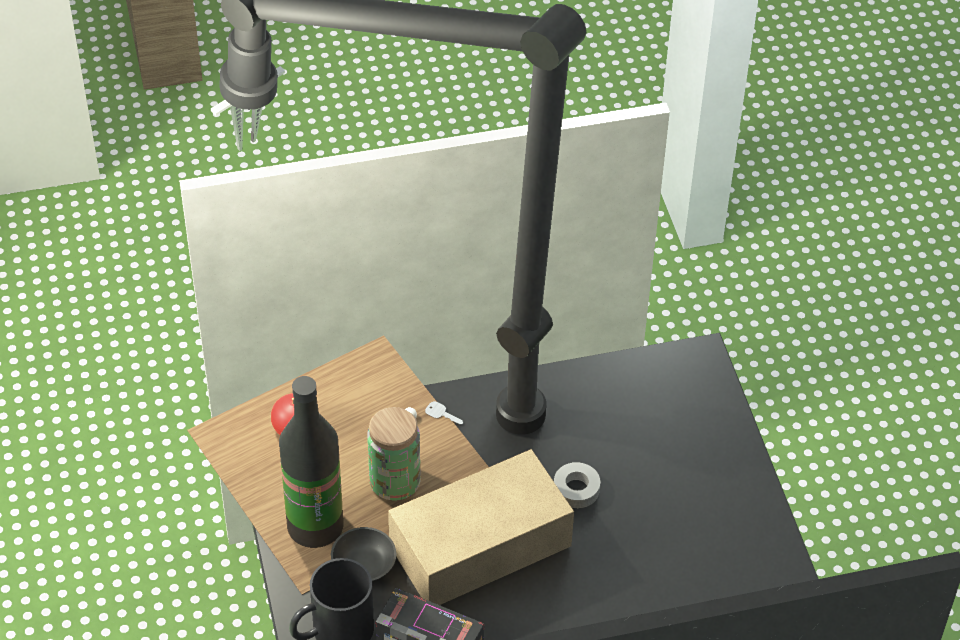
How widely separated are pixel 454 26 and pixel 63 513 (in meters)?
1.654

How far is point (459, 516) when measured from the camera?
111.16 inches

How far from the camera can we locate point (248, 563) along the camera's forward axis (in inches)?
149.47

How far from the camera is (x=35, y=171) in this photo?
4.326 meters

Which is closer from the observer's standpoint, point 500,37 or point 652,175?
point 500,37

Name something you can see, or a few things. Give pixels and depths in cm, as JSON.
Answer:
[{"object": "bowl", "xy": [366, 550], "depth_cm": 288.0}]

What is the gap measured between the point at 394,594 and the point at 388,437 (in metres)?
0.213

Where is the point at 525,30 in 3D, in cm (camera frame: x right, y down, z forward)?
(5.2, -33.0, 247.2)

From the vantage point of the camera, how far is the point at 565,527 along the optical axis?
9.349 ft

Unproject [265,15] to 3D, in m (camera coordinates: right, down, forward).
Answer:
(-0.270, -0.384, 2.730)

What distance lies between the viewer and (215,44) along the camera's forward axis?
4649 mm

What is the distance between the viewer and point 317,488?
2.785m

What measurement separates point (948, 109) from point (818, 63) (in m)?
0.293

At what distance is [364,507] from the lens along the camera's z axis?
2.930 m

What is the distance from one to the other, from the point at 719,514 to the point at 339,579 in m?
0.530

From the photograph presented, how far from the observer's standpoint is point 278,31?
184.16 inches

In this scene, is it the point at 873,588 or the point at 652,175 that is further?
the point at 652,175

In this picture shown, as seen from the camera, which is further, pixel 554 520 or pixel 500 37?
pixel 554 520
